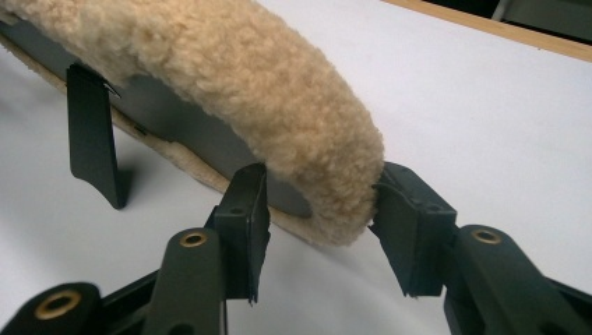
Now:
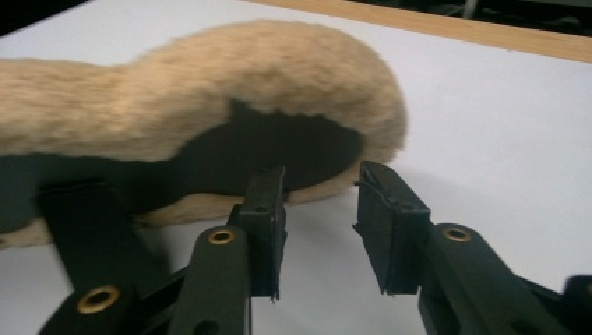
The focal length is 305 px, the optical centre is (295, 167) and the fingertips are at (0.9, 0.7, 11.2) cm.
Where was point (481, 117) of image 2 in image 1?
[508, 97]
